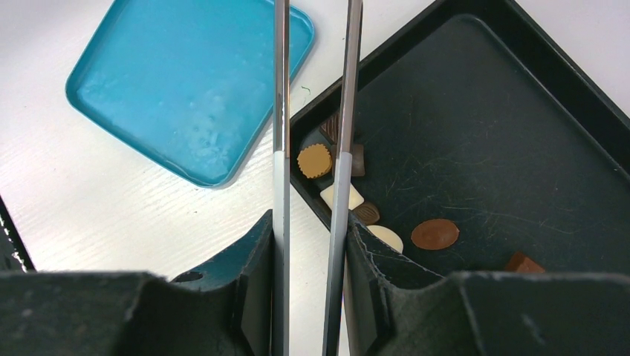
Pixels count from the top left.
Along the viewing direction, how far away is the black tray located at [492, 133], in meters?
0.281 meters
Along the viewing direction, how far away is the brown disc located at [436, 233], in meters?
0.261 meters
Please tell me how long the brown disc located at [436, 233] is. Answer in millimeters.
36 millimeters
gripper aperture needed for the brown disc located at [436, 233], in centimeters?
2.5 centimeters
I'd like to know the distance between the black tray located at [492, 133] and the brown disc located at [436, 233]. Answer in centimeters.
10.4 centimeters
